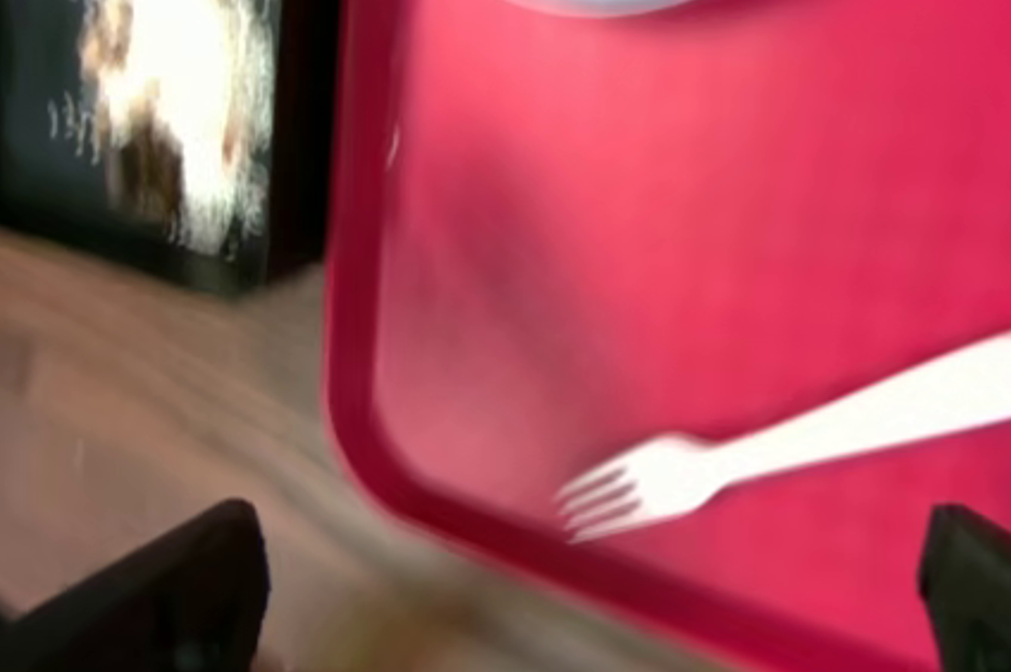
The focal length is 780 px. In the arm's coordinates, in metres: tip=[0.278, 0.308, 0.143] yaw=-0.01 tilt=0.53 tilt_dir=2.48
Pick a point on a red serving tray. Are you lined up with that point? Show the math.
Red serving tray: at (985, 127)
Spot straight below the gripper: (811, 316)
Gap right in the picture ≈ 0.045 m
Gap up in the picture ≈ 0.056 m
Picture right, in the arm's axes = (cos(yaw), sin(yaw)) = (cos(-0.01), sin(-0.01)) = (1.000, -0.010)
Picture up, in the arm's axes = (-sin(yaw), cos(yaw)) = (0.010, 1.000)
Move = gap right * picture right + gap up * picture up = 0.045 * (1.000, -0.010) + 0.056 * (0.010, 1.000) = (0.046, 0.056) m
Goal = tip + move = (0.278, 0.308) + (0.046, 0.056) = (0.324, 0.364) m
Distance to move = sqrt(0.046^2 + 0.056^2) = 0.072 m
Lined up (within 0.02 m)? 0.072 >= 0.02, so no
